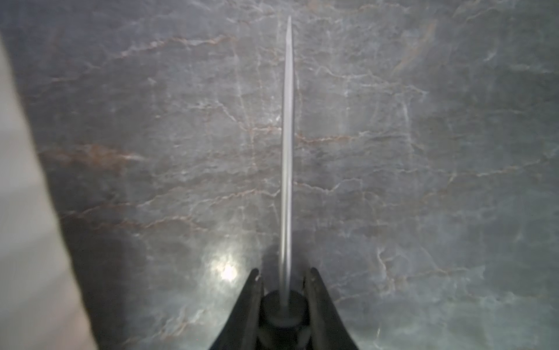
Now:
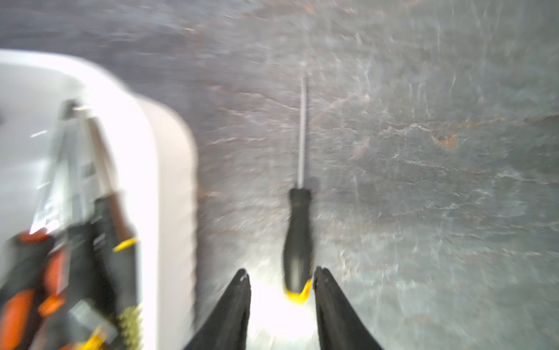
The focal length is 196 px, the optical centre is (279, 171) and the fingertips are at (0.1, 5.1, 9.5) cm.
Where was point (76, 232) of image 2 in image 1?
out of view
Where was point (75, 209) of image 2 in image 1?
out of view
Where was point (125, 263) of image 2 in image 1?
out of view
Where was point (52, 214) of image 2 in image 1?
out of view
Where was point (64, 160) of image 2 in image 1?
out of view
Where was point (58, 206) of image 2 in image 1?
out of view
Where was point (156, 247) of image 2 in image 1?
out of view
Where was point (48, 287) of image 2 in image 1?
out of view
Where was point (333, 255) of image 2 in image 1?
[363, 257]
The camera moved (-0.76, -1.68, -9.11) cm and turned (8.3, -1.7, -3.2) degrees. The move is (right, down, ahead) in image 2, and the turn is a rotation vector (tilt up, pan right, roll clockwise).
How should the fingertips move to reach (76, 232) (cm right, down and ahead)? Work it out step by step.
In image 1: out of view, so can't triangulate
Estimated depth ≈ 15.2 cm
Right of the camera ≈ -15.8 cm
Down from the camera ≈ 4.5 cm
Offset = (right, down, depth) − fingertips = (-15.8, 4.5, 15.2) − (0.1, 5.1, 9.5) = (-15.9, -0.6, 5.7) cm
Would closing now pinch that exact spot? no
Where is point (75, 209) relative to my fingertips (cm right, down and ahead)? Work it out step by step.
In image 1: out of view, so can't triangulate
Estimated depth ≈ 16.0 cm
Right of the camera ≈ -16.8 cm
Down from the camera ≈ 2.9 cm
Offset = (right, down, depth) − fingertips = (-16.8, 2.9, 16.0) − (0.1, 5.1, 9.5) = (-16.9, -2.2, 6.5) cm
Would closing now pinch that exact spot? no
